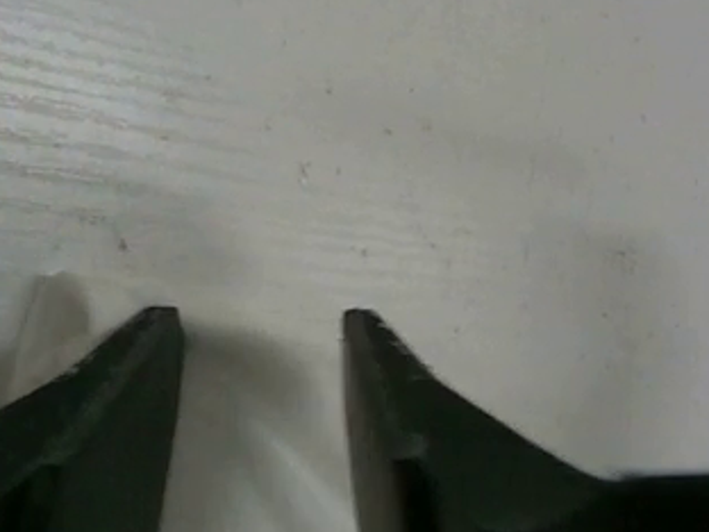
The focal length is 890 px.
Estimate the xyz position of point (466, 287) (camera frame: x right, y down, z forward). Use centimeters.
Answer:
(2.7, 0.5, 21.7)

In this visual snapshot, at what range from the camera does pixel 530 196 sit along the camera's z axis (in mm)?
236

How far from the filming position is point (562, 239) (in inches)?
9.77

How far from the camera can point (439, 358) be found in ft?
0.692

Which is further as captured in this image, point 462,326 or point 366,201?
point 462,326

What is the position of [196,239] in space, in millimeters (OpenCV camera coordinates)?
(-29, -5, 158)

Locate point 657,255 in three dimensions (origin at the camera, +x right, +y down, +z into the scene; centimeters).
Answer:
(9.6, -0.3, 29.0)

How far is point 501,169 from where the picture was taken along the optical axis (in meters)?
0.226

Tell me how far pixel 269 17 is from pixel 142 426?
0.084 metres

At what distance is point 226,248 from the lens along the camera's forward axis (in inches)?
6.41

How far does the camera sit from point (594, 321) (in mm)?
262

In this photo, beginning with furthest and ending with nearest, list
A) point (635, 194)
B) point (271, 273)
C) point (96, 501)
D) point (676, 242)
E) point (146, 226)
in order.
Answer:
1. point (676, 242)
2. point (635, 194)
3. point (271, 273)
4. point (146, 226)
5. point (96, 501)

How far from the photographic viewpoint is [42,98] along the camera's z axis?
0.442 ft

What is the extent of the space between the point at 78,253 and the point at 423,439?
0.075 meters

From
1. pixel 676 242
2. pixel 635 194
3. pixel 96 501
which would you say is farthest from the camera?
pixel 676 242

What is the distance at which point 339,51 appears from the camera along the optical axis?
0.182 m

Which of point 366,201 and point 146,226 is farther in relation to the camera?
point 366,201

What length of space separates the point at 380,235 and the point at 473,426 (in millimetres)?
102

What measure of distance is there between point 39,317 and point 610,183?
0.183m

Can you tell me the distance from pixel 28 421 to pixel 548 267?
17.4 cm

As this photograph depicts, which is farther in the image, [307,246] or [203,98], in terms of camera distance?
[307,246]

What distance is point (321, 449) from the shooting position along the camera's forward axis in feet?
0.602
